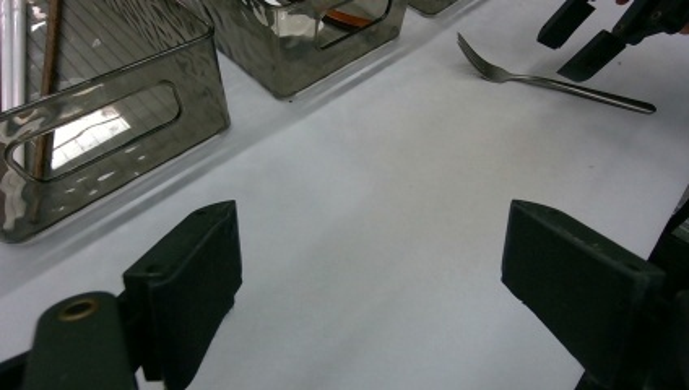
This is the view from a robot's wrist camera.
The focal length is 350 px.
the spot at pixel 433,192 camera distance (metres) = 0.24
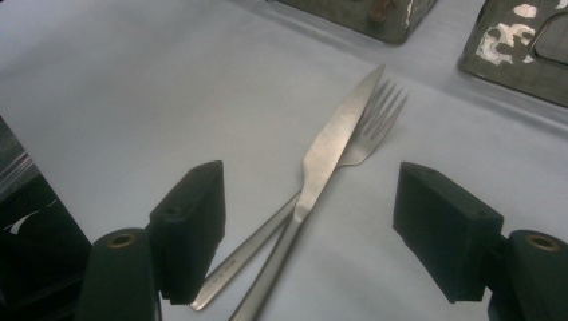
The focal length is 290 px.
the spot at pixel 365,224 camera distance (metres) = 0.18
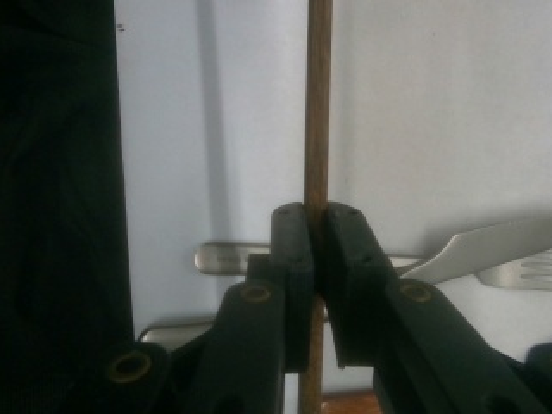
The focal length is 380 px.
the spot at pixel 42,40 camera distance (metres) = 0.18
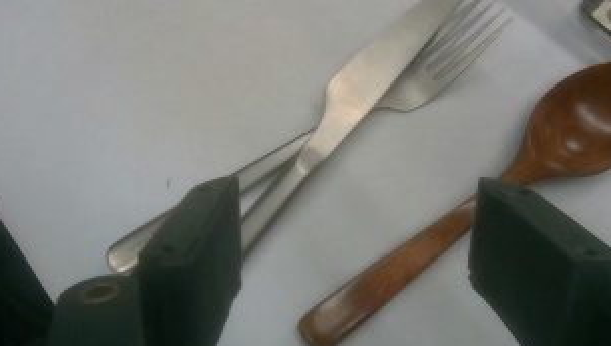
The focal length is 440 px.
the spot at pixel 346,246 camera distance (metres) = 0.17
